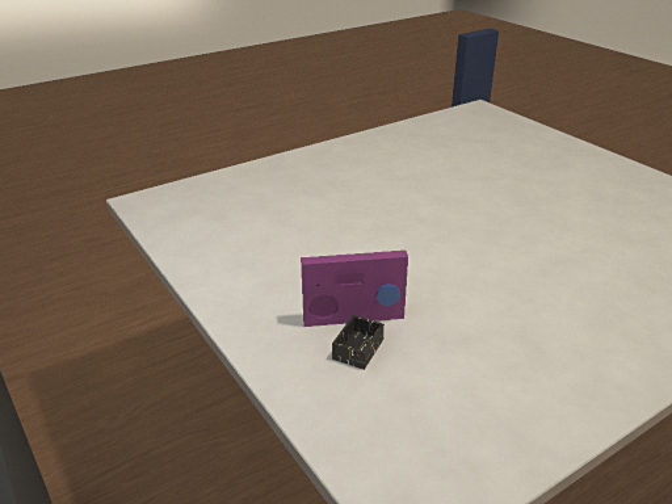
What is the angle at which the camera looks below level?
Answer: 33 degrees
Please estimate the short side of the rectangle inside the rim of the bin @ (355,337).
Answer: 4.7 cm
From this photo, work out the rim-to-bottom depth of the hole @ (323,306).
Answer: 0.8 cm
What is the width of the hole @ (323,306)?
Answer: 5.0 cm
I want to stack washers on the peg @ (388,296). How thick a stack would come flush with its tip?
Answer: 0.7 cm
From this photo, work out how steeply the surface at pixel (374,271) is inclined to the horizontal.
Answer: 90 degrees
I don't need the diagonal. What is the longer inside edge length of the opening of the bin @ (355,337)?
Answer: 7.0 cm
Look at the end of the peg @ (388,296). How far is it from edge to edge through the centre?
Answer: 4.0 cm
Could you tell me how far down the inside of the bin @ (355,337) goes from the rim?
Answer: 2.9 cm
